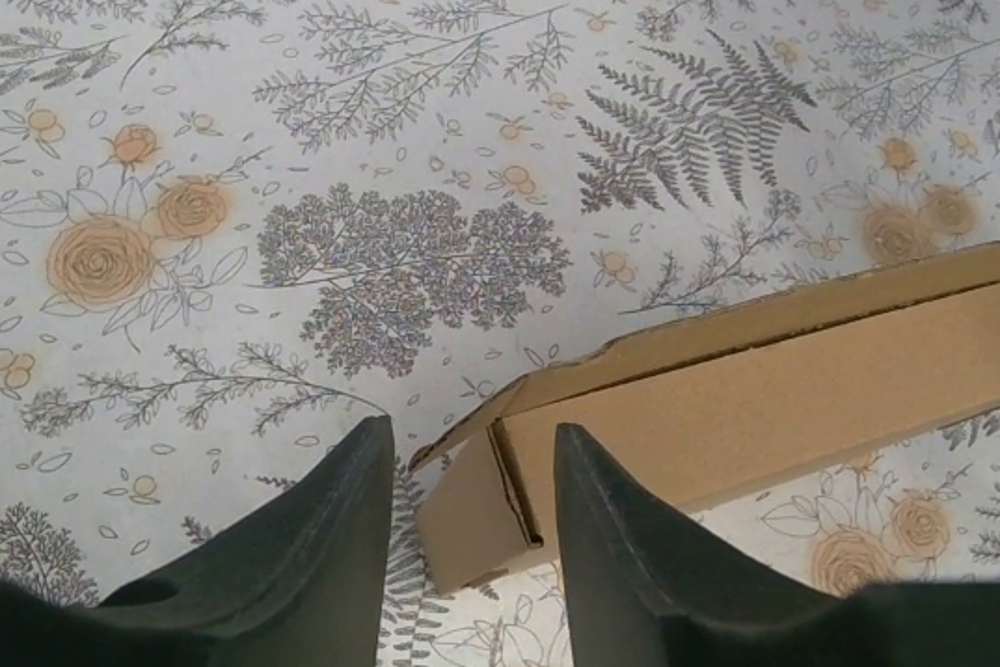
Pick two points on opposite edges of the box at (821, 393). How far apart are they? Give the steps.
Actual size ≈ 4.4 cm
Opposite edges: (787, 292), (843, 458)
Size in pixels = √((843 - 787)² + (458 - 292)²) = 175 px
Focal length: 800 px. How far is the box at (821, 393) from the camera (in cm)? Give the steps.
Distance from the camera = focal length · actual size / size in pixels = 800 · 4.4 / 175 = 20.1 cm
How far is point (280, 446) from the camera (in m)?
0.298
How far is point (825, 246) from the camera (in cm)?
38.7
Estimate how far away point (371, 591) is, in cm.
11.7
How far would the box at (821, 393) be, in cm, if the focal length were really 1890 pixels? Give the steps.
Distance from the camera = focal length · actual size / size in pixels = 1890 · 4.4 / 175 = 47.5 cm
